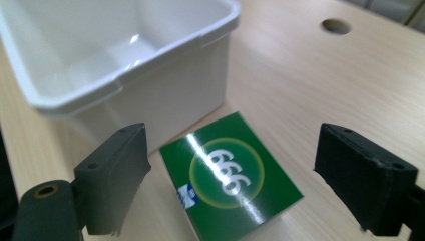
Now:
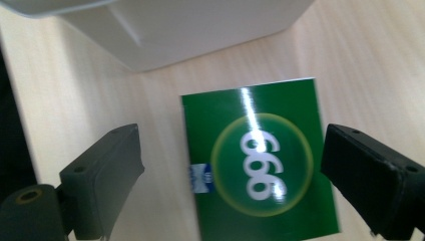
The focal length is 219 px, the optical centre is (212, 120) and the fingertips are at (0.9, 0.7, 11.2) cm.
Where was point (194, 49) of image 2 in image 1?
[164, 132]
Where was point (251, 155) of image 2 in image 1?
[216, 166]
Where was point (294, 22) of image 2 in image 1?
[224, 95]
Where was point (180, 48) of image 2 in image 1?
[154, 133]
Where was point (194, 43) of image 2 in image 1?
[162, 126]
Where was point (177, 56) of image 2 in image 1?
[153, 141]
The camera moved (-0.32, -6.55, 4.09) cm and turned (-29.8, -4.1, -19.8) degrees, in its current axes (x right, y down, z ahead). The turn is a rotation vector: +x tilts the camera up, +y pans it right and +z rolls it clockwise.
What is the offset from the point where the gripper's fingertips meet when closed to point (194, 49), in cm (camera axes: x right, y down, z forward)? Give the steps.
In image 1: (164, 132)
Lens distortion: small
Without the rotation = (164, 132) rotated by (29.8, 4.1, 19.8) degrees = (195, -4)
Parallax in y = -4 − 49 = -53 px
Pixels from centre = -4 − 120 = -124 px
Depth = (focal length × move down − pixels from centre × move ahead) ÷ parallax = (219 × (-6.55) − (-124) × 4.09) ÷ (-53) = (-1434.45 − (-507.16)) ÷ (-53) = -927.29 ÷ (-53) = 17.5 cm
Right of the camera = (x − centre x) × depth ÷ focal length = (194 − 212) × 17.5 ÷ 219 = -1.4 cm
Down from the camera = (y − centre y) × depth ÷ focal length = (49 − 120) × 17.5 ÷ 219 = -5.7 cm
From the fingertips = (right, down, depth) − fingertips = (-1.4, -5.7, 17.5) − (0.9, 0.7, 11.2) = (-2.3, -6.4, 6.3) cm
Between the fingers? no
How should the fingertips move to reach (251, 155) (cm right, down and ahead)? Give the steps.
In image 1: (216, 166)
Lens distortion: small
Without the rotation = (216, 166) rotated by (29.8, 4.1, 19.8) degrees = (236, 53)
Parallax in y = 53 − 155 = -102 px
Pixels from centre = 53 − 120 = -67 px
Depth = (focal length × move down − pixels from centre × move ahead) ÷ parallax = (219 × (-6.55) − (-67) × 4.09) ÷ (-102) = (-1434.45 − (-274.03)) ÷ (-102) = -1160.42 ÷ (-102) = 11.4 cm
Right of the camera = (x − centre x) × depth ÷ focal length = (251 − 212) × 11.4 ÷ 219 = 2.0 cm
Down from the camera = (y − centre y) × depth ÷ focal length = (155 − 120) × 11.4 ÷ 219 = 1.8 cm
From the fingertips = (right, down, depth) − fingertips = (2.0, 1.8, 11.4) − (0.9, 0.7, 11.2) = (1.1, 1.1, 0.2) cm
Between the fingers? maybe
